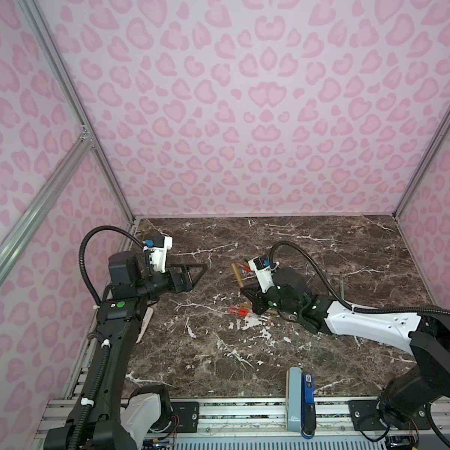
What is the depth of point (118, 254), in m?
0.622
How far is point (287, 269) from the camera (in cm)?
66.3
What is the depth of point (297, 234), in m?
1.162
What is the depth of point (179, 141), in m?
1.001
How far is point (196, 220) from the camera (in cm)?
122.5
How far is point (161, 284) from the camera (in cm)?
66.6
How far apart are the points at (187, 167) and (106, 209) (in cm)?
36.1
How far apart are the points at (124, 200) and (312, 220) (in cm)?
80.4
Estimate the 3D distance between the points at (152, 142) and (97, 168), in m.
0.233
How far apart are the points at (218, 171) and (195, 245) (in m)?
0.309
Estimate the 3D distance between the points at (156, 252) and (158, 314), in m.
0.353
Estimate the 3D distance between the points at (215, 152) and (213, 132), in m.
0.080
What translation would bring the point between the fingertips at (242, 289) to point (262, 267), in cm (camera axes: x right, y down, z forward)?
5.4, -7.5, -10.5
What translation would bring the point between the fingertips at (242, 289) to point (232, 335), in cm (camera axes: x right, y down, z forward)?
-3.3, 16.2, 8.1
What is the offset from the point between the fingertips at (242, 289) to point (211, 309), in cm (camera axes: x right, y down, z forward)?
-10.7, 9.3, 13.9
